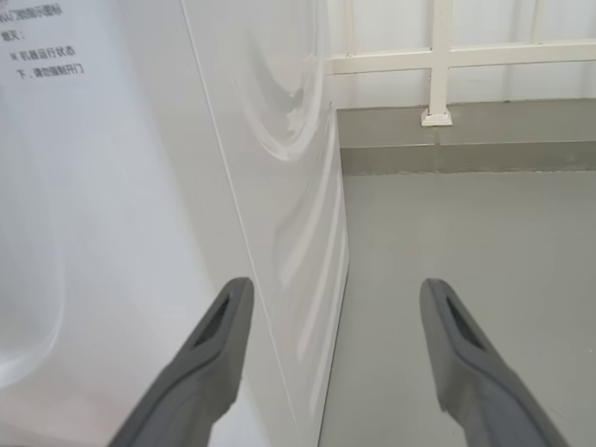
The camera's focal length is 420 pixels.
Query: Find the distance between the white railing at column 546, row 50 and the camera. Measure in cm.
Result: 97.6 cm
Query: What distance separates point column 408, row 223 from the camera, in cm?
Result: 87.8 cm
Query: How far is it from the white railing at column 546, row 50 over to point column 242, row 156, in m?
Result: 1.008 m
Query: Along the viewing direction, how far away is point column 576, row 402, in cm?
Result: 49.0 cm
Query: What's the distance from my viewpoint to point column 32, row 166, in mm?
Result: 222 mm
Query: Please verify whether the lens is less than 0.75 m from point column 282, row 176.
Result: Yes
